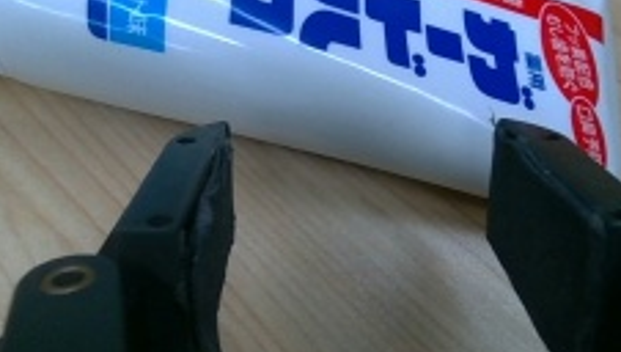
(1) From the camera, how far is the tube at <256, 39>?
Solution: 11.0cm.
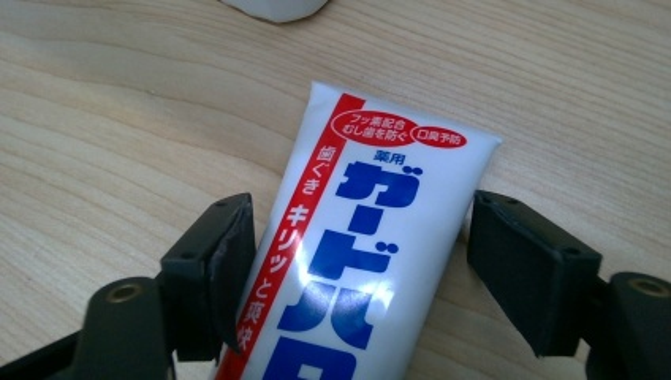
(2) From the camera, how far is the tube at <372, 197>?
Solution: 9.5cm.
